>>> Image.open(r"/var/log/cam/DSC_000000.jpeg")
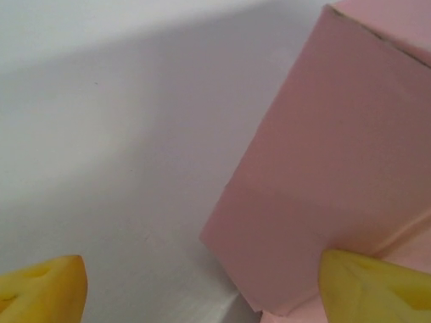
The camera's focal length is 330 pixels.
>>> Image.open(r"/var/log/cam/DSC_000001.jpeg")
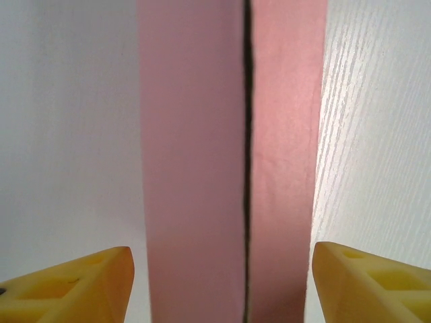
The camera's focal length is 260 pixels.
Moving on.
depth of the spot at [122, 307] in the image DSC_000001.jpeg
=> roughly 86 mm
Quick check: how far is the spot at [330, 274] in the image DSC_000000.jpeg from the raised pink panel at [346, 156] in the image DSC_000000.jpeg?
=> roughly 32 mm
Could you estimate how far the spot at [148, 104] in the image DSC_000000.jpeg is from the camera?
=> roughly 171 mm
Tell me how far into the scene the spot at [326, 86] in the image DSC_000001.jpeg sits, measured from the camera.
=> roughly 161 mm
